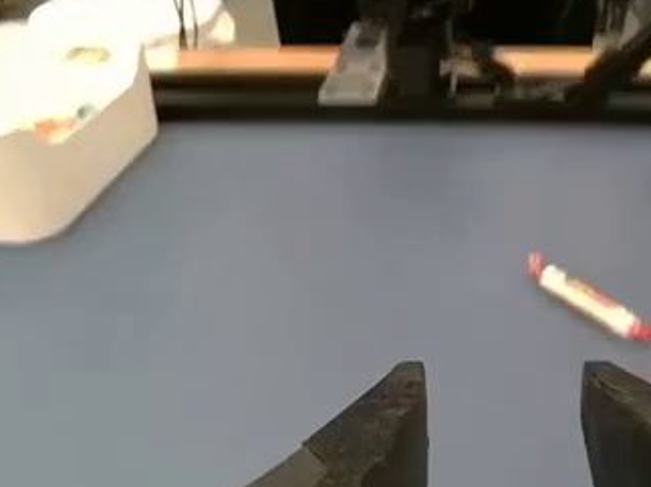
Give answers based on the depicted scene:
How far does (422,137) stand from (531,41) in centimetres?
30.6

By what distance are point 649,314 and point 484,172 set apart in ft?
0.599

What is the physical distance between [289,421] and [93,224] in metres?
0.240

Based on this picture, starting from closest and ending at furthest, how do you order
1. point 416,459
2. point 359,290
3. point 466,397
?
point 416,459 → point 466,397 → point 359,290

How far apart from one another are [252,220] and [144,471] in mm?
201

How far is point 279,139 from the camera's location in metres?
0.559

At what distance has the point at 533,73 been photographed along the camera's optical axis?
56.2 cm

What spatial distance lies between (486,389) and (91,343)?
21.6cm

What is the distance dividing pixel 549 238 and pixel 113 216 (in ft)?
0.980

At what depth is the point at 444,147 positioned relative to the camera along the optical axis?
51.7 centimetres

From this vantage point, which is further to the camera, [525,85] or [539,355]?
[525,85]

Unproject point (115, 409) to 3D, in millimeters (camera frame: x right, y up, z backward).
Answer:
(-100, -81, -335)

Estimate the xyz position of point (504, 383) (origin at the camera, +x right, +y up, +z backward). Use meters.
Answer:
(0.088, -0.069, -0.311)

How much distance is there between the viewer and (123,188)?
0.519 m

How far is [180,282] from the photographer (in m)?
0.415

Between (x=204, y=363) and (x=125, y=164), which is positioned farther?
(x=125, y=164)

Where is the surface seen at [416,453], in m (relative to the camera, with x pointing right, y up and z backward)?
(0.012, -0.028, -0.085)

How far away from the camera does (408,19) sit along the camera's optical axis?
52.0 cm

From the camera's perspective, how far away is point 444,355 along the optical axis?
13.11 inches

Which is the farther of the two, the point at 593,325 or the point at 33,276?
the point at 33,276

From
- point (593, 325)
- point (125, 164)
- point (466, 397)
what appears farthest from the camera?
point (125, 164)

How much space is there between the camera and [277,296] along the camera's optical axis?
39.2 centimetres

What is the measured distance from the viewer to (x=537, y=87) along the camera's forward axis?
1.791 ft
